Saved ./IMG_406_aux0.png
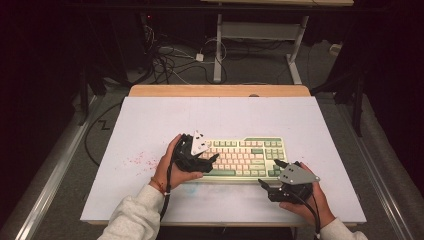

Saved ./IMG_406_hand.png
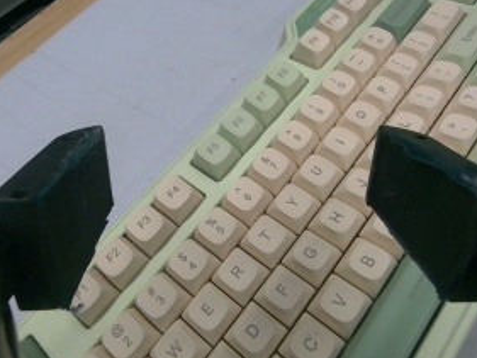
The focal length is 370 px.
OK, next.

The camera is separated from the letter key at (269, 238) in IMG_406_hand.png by 15.3 centimetres.
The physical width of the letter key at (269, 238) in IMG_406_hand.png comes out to 1.7 centimetres.
